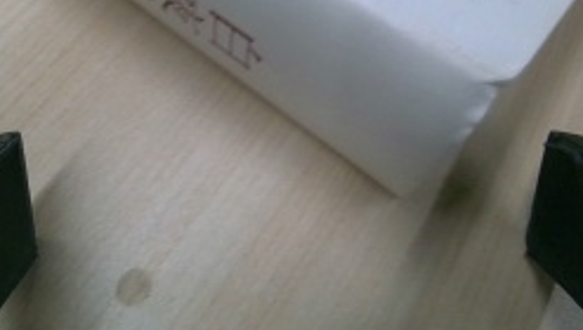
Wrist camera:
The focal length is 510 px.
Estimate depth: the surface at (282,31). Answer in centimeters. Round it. 8 cm
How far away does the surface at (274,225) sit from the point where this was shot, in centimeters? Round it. 10 cm
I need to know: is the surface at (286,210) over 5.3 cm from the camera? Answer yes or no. yes
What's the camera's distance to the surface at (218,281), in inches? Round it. 4 in
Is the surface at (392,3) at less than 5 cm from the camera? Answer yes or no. no
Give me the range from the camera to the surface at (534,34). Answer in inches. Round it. 3 in
